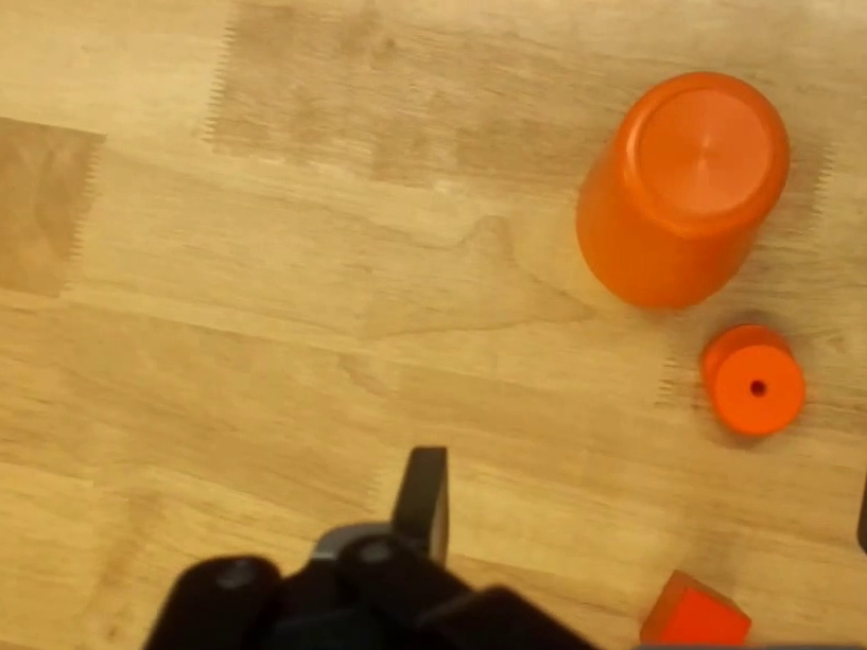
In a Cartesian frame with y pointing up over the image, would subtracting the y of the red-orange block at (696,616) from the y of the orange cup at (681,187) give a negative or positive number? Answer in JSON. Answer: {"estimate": "positive"}
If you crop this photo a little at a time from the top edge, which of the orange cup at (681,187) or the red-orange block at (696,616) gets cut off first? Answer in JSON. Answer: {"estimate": "the orange cup"}
